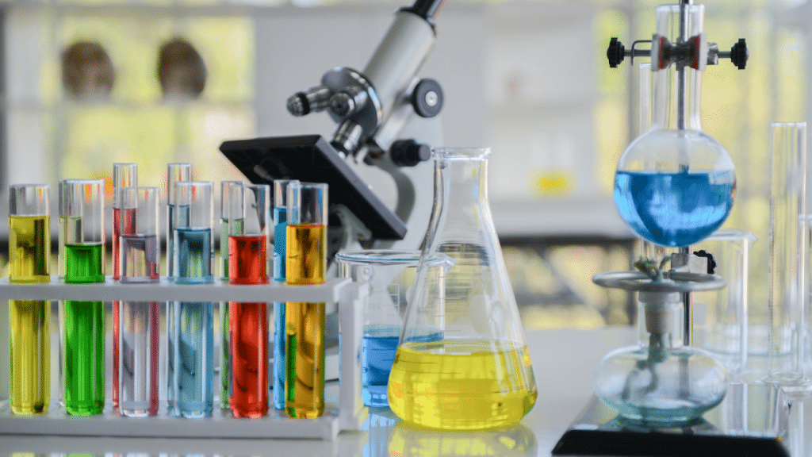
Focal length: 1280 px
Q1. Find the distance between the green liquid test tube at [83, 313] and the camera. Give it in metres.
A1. Along the camera's viewing axis, the green liquid test tube at [83, 313] is 0.796 meters out.

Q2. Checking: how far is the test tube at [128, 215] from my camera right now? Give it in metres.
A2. From the lens, the test tube at [128, 215] is about 0.802 meters away.

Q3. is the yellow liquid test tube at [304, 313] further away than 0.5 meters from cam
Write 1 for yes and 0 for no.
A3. 1

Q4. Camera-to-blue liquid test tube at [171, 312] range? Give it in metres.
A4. The range from the camera to the blue liquid test tube at [171, 312] is 0.798 meters.

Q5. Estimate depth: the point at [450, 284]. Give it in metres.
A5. The distance from the camera to the point at [450, 284] is 0.803 meters.

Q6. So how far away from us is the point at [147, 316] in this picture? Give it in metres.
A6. The range from the camera to the point at [147, 316] is 0.798 meters.

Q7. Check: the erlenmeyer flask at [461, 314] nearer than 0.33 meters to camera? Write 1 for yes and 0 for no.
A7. 0

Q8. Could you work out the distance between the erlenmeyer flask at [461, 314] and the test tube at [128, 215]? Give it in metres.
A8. The distance separating the erlenmeyer flask at [461, 314] and the test tube at [128, 215] is roughly 0.219 meters.

